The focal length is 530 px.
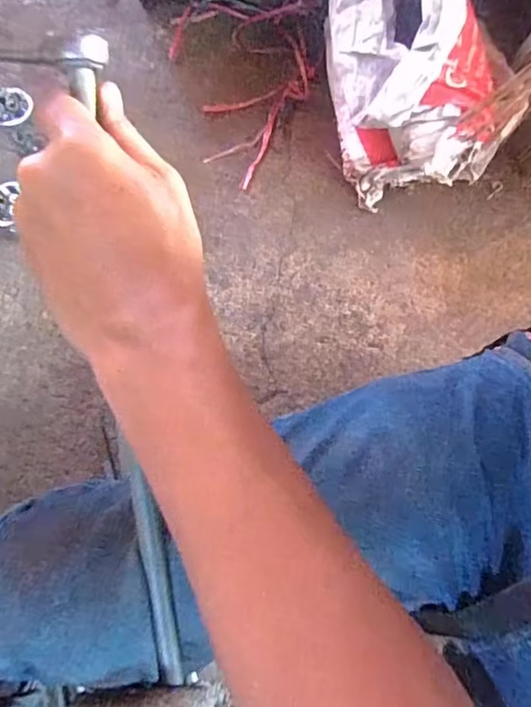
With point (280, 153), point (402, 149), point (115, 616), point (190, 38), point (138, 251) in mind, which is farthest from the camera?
point (190, 38)

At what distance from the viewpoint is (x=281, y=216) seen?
32.98 inches

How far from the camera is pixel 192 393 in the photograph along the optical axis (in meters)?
0.201

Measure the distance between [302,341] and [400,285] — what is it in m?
0.177

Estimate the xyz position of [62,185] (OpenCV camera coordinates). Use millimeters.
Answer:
(-83, -69, 212)

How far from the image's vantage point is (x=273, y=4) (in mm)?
939

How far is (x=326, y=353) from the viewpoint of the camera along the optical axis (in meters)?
0.766

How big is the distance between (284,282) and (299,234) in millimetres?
86

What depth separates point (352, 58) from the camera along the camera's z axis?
74.4 cm

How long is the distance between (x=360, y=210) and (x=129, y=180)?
673 mm

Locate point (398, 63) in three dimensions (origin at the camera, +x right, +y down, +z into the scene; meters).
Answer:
(0.188, -0.410, 0.710)

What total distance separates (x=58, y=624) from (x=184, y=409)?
15.5 centimetres

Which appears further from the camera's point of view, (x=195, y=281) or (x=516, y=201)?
(x=516, y=201)

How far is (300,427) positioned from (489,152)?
2.211 ft

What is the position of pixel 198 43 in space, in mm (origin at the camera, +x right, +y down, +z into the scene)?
(-128, -596, 969)

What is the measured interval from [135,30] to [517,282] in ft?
2.747

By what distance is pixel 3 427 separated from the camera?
76.7cm

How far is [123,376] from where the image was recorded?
0.210 meters

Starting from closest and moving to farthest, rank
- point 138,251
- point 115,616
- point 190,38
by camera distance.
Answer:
point 138,251 < point 115,616 < point 190,38

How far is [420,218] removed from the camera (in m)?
0.829

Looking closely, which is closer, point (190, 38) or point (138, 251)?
point (138, 251)

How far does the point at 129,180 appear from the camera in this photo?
217mm

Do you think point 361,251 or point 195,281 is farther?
point 361,251
